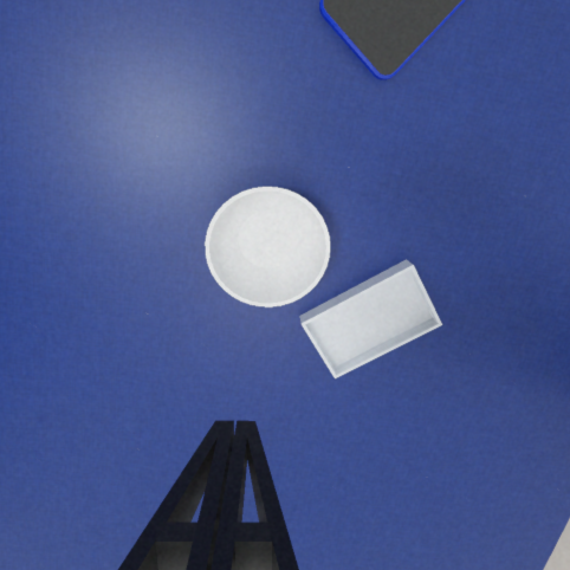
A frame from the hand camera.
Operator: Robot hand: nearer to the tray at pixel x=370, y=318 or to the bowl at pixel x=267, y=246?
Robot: The bowl.
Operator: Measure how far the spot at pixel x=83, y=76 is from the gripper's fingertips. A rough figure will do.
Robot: 28cm.
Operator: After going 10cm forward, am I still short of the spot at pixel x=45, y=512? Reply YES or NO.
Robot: YES.
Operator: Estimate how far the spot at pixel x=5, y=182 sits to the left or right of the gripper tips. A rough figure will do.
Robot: Left: 21cm.
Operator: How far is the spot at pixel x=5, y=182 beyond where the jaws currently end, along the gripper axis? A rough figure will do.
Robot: 20cm.
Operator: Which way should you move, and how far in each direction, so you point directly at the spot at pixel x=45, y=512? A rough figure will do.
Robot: Left: 24cm, down: 31cm.
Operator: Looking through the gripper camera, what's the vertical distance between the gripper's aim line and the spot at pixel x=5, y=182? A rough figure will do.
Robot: Up: 5cm.
